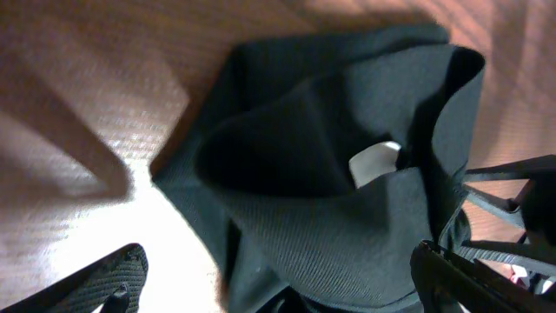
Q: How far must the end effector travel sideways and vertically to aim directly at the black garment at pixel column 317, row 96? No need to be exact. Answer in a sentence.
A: Correction is 2 centimeters to the right and 4 centimeters up.
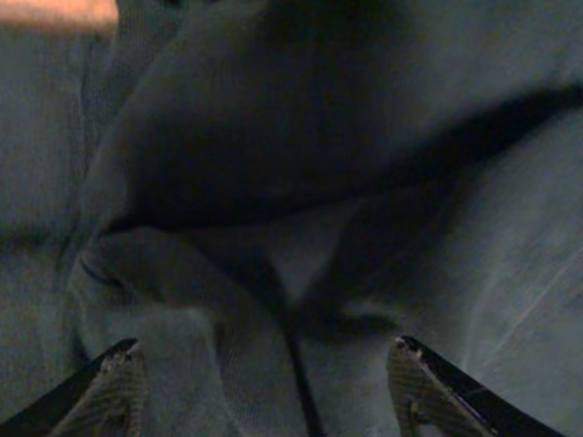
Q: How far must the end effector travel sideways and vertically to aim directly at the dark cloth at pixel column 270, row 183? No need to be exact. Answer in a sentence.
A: Correction is 0 centimeters to the right and 2 centimeters up.
